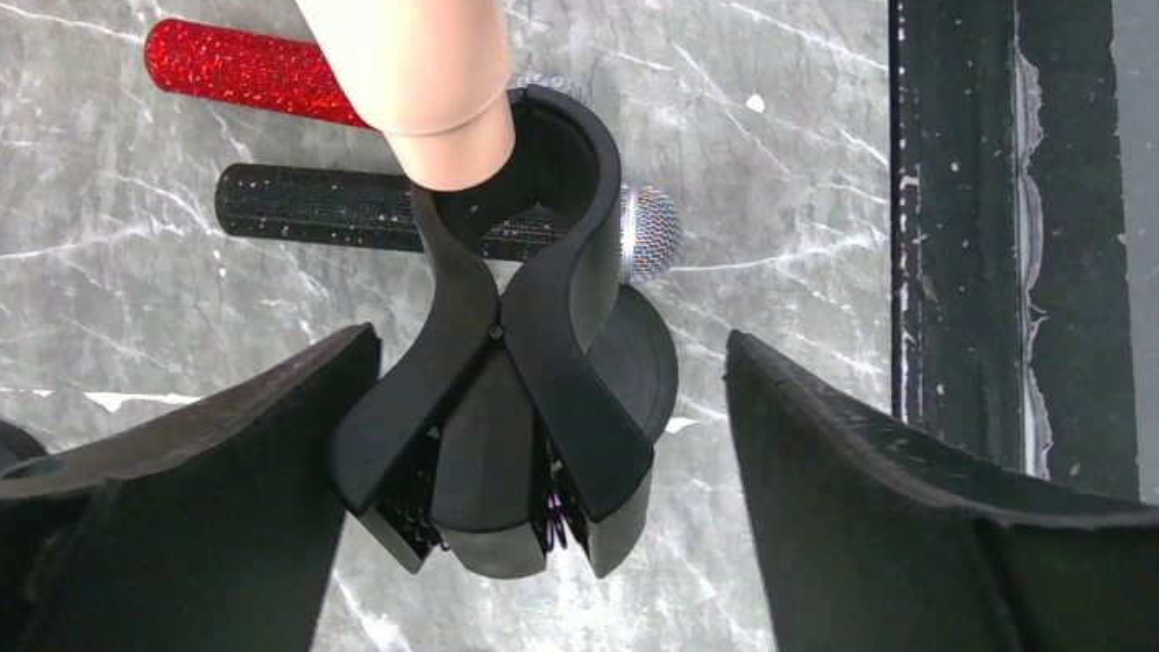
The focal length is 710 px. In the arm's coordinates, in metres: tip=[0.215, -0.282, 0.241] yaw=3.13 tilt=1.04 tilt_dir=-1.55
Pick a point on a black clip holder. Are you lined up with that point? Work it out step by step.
Black clip holder: at (491, 447)
Spot straight below the gripper: (550, 345)
Error right in the picture ≈ -0.008 m
Error up in the picture ≈ -0.019 m
Picture right, in the arm's axes = (cos(yaw), sin(yaw)) = (cos(3.13), sin(3.13)) = (-1.000, 0.012)
Picture up, in the arm's axes = (-sin(yaw), cos(yaw)) = (-0.012, -1.000)
Move = error right × picture right + error up × picture up = -0.008 × (-1.000, 0.012) + (-0.019) × (-0.012, -1.000) = (0.008, 0.019) m
Goal = tip + move = (0.215, -0.282) + (0.008, 0.019) = (0.223, -0.263) m
Distance to move = √(0.008² + 0.019²) = 0.021 m
Lined up (within 0.02 m)? 0.021 ≥ 0.02, so no
